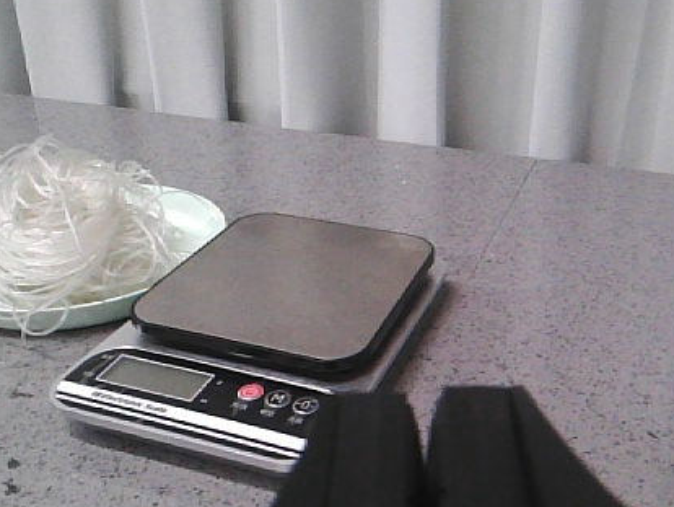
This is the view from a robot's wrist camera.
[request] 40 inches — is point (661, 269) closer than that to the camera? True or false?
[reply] True.
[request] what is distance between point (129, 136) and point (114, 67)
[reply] Around 5.2 inches.
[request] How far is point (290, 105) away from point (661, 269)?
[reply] Around 16.5 inches.
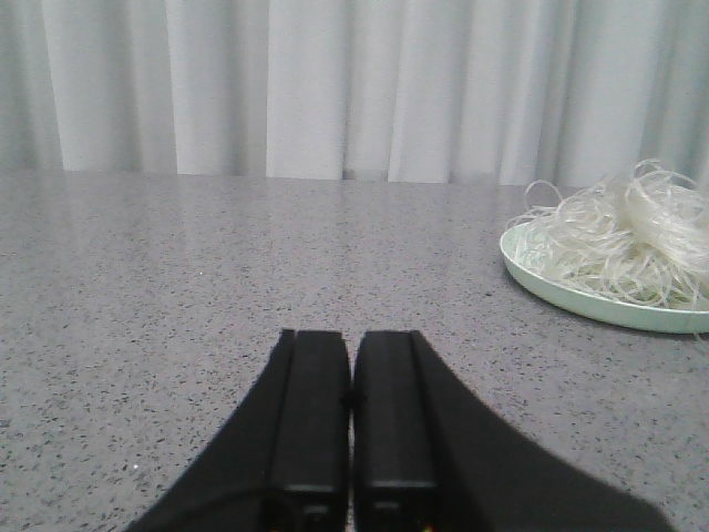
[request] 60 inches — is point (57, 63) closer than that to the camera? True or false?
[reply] True.
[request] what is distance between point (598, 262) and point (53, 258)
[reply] Around 16.0 inches.
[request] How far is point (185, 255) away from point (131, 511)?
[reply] Around 10.5 inches.
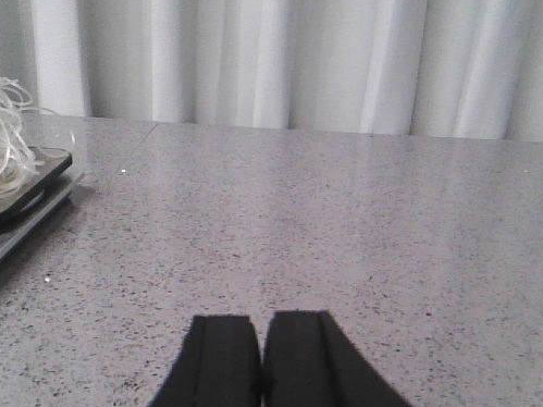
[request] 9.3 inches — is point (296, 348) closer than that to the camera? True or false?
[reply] True.
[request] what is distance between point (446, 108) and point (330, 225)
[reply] Around 14.8 inches.
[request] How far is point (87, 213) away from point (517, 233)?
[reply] Around 13.2 inches.
